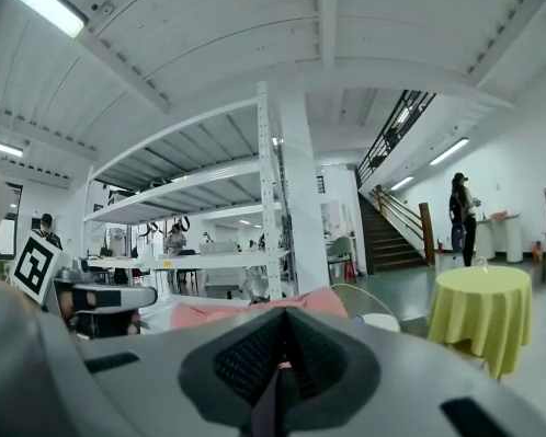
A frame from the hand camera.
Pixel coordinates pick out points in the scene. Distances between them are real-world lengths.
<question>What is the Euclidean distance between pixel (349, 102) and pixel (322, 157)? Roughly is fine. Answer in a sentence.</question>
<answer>distance from pixel (349, 102) to pixel (322, 157) is roughly 9 feet</answer>
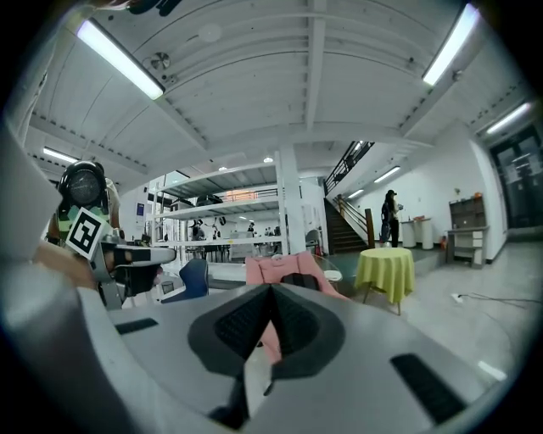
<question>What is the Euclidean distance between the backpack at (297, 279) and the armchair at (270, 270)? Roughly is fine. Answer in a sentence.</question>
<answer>distance from the backpack at (297, 279) to the armchair at (270, 270) is roughly 1 foot</answer>
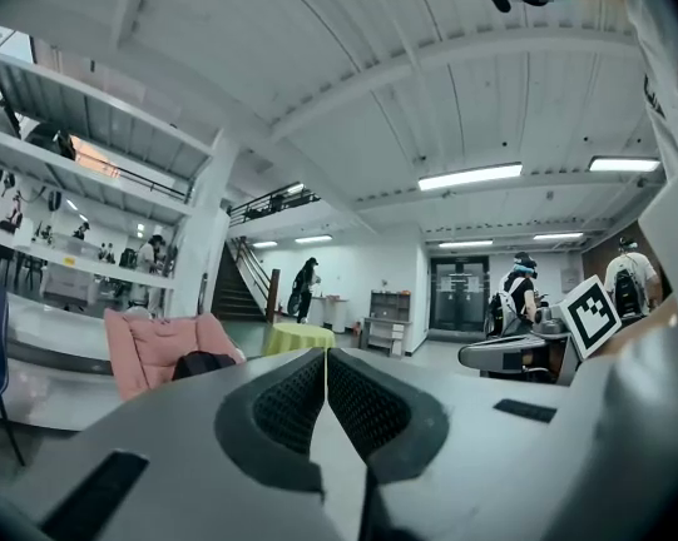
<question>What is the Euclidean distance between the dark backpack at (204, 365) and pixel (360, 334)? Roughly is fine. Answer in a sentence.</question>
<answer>distance from the dark backpack at (204, 365) to pixel (360, 334) is roughly 12 feet</answer>
